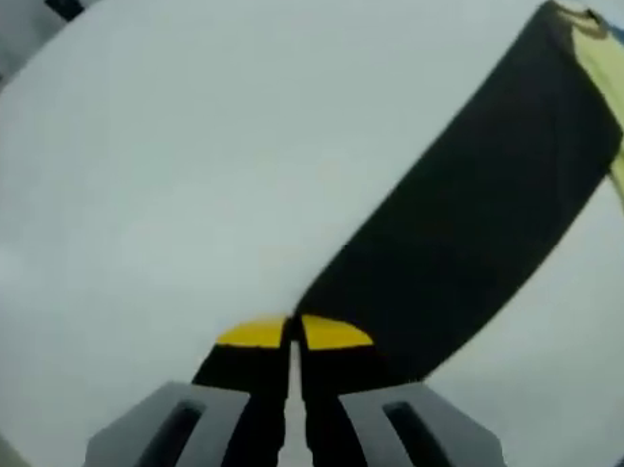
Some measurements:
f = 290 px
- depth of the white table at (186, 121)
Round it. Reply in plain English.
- It's roughly 21 centimetres from the lens.
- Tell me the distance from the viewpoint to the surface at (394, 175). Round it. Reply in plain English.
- I'd say 17 centimetres.
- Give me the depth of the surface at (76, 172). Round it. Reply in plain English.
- The camera is 23 centimetres from the surface at (76, 172).
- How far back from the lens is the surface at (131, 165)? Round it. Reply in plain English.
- That's 21 centimetres.
